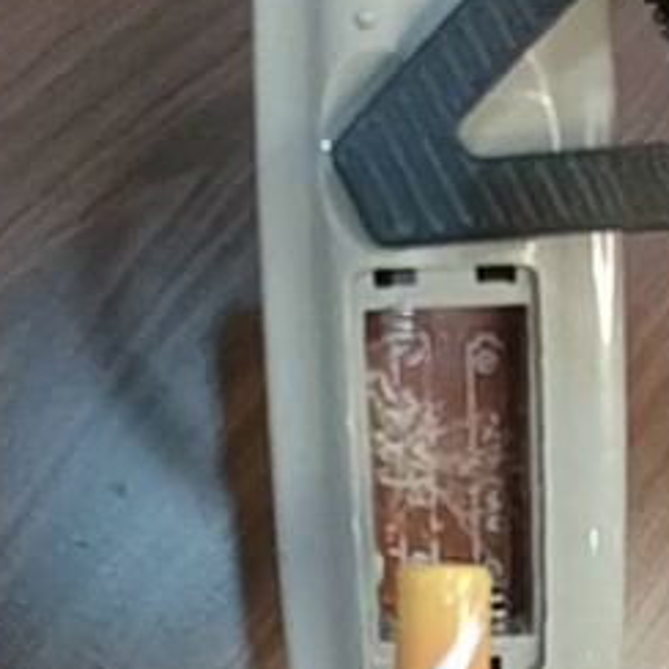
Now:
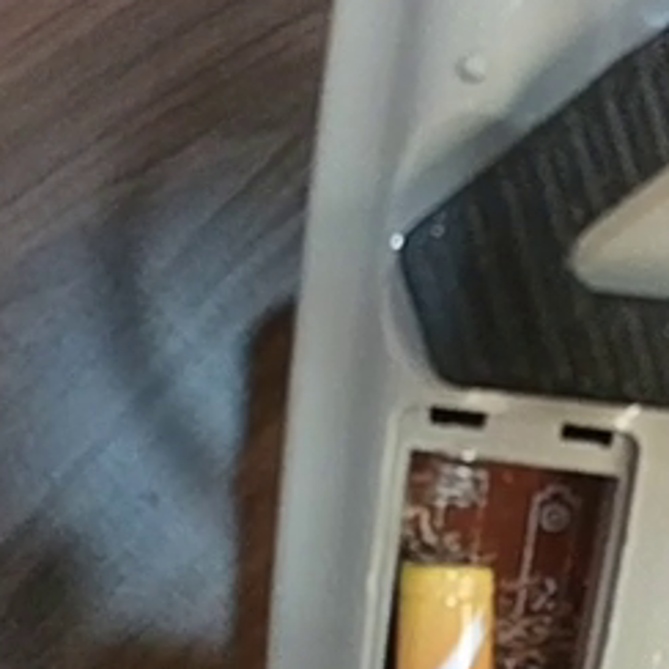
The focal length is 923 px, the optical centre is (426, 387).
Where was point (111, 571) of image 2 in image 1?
[91, 555]
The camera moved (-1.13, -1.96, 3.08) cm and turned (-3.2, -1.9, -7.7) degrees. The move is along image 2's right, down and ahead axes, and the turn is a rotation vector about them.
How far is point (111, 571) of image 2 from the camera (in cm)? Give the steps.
In image 1: (91, 555)
Lens distortion: too large to triangulate
Estimated depth ≈ 17.4 cm
